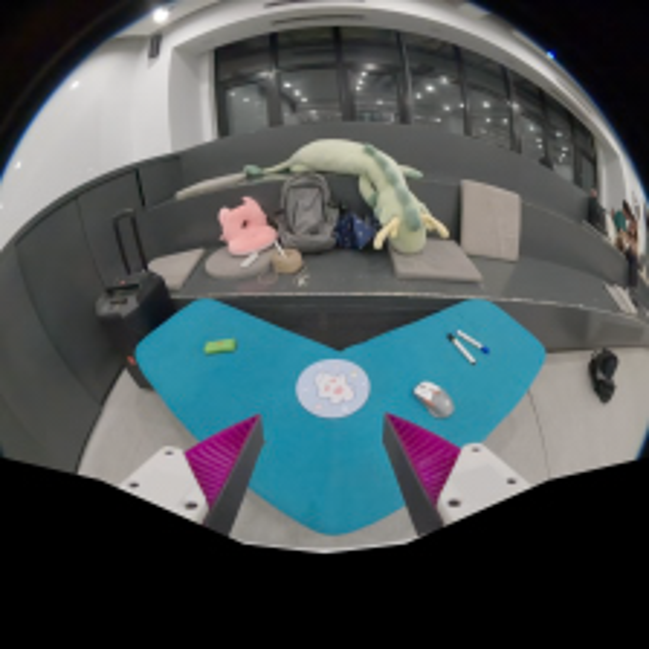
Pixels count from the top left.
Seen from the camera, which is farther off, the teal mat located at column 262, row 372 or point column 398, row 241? point column 398, row 241
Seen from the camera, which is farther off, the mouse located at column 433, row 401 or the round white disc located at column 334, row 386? the round white disc
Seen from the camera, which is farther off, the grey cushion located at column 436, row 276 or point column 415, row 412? the grey cushion located at column 436, row 276
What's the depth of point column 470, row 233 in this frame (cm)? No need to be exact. about 129 centimetres
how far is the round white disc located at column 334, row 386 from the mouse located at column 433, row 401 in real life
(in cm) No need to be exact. about 27 centimetres
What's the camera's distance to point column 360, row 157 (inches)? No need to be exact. about 45 inches
